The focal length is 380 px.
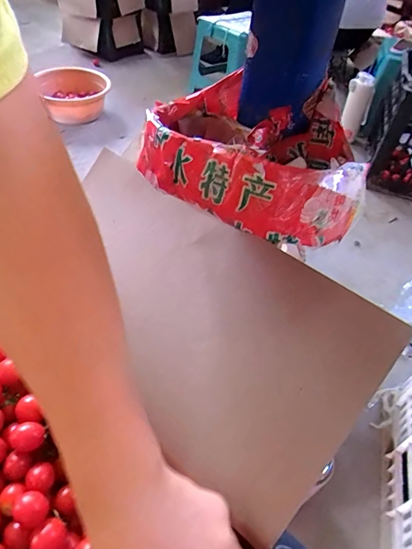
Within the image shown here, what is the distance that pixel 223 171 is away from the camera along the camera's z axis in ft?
0.743

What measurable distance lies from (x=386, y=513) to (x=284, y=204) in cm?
54.4

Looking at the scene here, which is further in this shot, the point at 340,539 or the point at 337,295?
the point at 340,539

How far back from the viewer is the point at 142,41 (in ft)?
5.728

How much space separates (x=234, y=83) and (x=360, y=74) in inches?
45.80

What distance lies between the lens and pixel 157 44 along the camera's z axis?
1.717 m

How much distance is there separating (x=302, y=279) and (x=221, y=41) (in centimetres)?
131.5

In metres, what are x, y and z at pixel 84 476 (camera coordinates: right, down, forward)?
(-0.068, 0.113, 0.213)

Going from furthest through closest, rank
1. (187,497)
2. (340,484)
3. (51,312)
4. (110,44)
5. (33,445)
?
(110,44) → (340,484) → (33,445) → (187,497) → (51,312)

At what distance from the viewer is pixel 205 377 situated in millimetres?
326

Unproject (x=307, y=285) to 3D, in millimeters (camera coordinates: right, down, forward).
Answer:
(80, 9, 302)

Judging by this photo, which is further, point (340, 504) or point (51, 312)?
point (340, 504)

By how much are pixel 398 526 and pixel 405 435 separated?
121mm

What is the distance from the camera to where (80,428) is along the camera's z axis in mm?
211

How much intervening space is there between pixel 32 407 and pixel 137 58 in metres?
1.771

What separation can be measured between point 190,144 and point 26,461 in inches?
11.31

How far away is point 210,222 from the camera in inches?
13.33

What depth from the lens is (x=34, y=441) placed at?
31.9 cm

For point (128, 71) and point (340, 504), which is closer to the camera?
point (340, 504)

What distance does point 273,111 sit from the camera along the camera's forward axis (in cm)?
26.2

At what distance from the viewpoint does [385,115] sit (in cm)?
115.7

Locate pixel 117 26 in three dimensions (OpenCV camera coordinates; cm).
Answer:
(-38.4, -107.3, 164.1)

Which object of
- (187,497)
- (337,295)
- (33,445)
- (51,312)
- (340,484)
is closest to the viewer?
(51,312)
